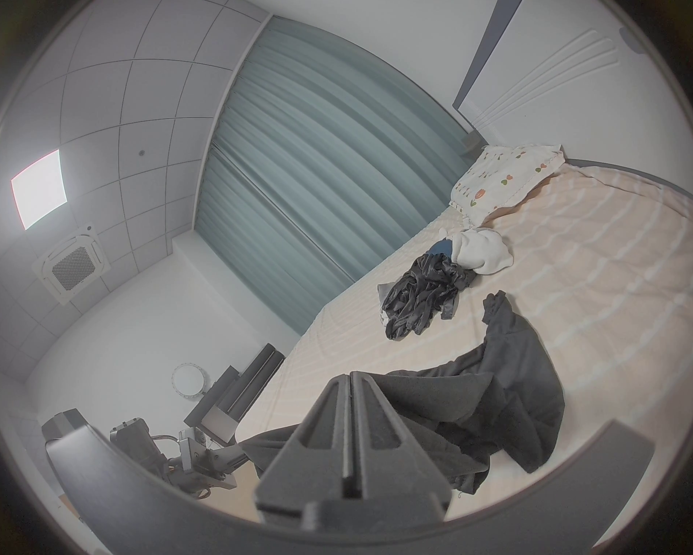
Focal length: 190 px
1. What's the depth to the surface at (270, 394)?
1.04 metres.
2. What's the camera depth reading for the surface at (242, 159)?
1.79 metres.
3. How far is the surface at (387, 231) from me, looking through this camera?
1.70 metres.
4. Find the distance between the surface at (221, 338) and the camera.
2.61 metres.
